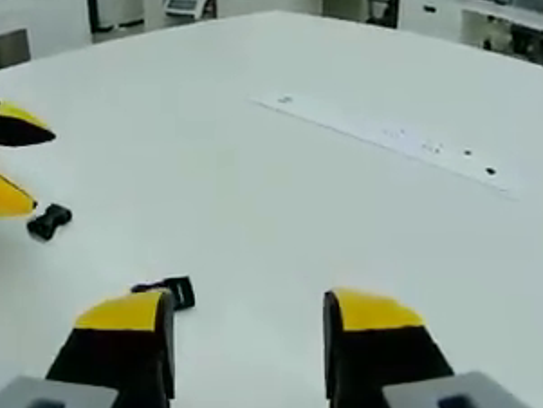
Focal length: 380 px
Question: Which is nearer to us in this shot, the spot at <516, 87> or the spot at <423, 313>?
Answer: the spot at <423, 313>

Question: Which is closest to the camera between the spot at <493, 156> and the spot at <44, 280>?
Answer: the spot at <44, 280>

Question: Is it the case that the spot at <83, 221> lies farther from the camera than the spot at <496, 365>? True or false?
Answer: true

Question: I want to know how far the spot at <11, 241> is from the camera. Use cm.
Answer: 20.6 cm

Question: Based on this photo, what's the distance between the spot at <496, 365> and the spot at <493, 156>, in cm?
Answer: 22.3 cm

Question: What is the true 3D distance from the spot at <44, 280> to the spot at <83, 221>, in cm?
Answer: 5.6 cm

